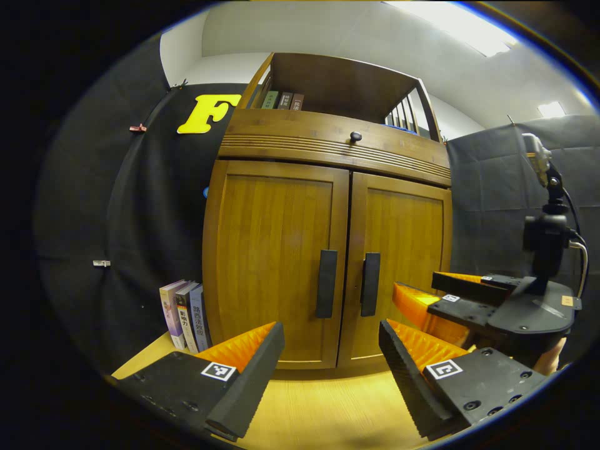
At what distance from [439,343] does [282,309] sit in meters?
0.34

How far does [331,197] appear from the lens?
0.39m

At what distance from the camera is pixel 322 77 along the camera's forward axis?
1.965 ft

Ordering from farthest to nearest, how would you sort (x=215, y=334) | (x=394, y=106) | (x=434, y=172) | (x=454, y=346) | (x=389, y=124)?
(x=389, y=124)
(x=394, y=106)
(x=434, y=172)
(x=215, y=334)
(x=454, y=346)

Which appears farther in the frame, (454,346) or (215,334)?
(215,334)

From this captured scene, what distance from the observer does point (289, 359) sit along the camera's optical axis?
0.38m

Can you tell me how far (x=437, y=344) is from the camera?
3.02 inches

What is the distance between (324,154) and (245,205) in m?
0.20

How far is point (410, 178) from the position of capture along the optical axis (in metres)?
0.41

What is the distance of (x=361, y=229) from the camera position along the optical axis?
1.283 feet

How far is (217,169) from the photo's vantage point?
375 millimetres

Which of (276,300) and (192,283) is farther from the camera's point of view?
(192,283)

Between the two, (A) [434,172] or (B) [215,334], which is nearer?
(B) [215,334]

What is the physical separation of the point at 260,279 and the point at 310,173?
0.26 meters

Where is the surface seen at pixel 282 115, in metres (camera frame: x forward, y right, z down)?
(0.401, -0.049, -0.288)

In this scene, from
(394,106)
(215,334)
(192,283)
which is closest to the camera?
(215,334)

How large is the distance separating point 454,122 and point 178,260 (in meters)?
2.73

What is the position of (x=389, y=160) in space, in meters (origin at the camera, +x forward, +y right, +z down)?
(0.401, 0.198, -0.168)

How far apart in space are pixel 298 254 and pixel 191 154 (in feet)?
2.56

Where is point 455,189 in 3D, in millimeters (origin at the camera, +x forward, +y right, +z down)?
(1032, 1035, -287)

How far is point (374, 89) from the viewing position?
615 mm

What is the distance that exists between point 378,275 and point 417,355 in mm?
304

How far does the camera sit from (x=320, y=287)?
357 mm
